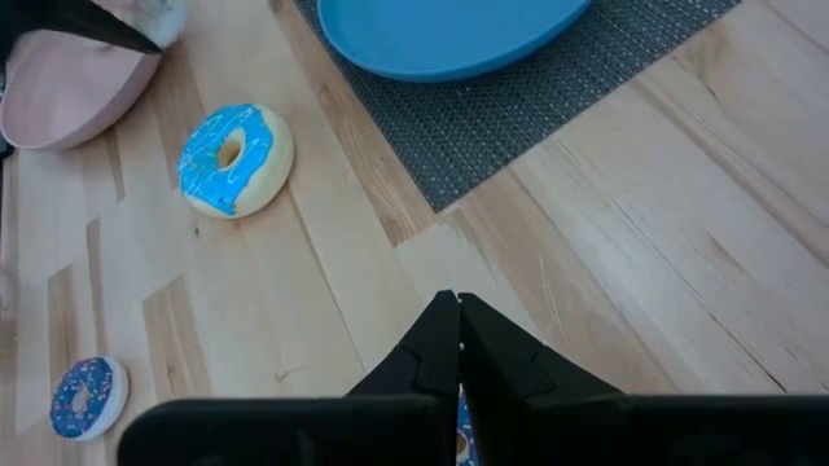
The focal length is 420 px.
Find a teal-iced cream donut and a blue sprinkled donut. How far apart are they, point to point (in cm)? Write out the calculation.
Teal-iced cream donut: at (237, 153), depth ≈ 28.3 cm
Blue sprinkled donut: at (91, 394), depth ≈ 25.8 cm
Difference across the image ≈ 17.4 cm
Depth difference = 28.3 − 25.8 = 2.5 cm
Total distance = √(difference across the image² + depth difference²) = √(17.4² + 2.5²) = 17.6 cm
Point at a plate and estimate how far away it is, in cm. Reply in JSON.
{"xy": [421, 40], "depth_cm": 27.7}
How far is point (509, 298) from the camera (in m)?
0.21
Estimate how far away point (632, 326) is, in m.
0.18
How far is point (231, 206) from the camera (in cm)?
26.3
